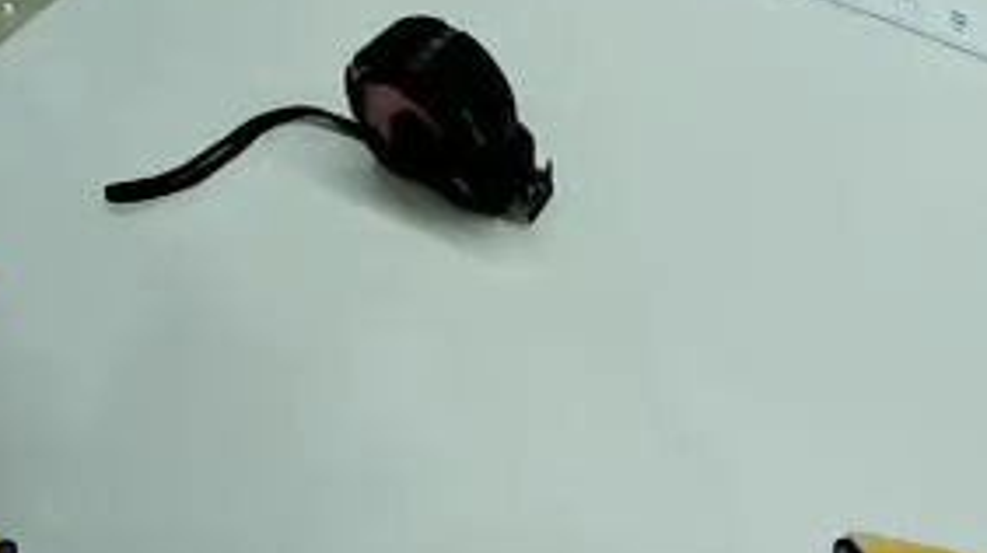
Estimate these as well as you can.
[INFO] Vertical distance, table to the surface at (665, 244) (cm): 0
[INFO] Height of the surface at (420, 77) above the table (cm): 8
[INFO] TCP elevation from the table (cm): 15
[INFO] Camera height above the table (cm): 29
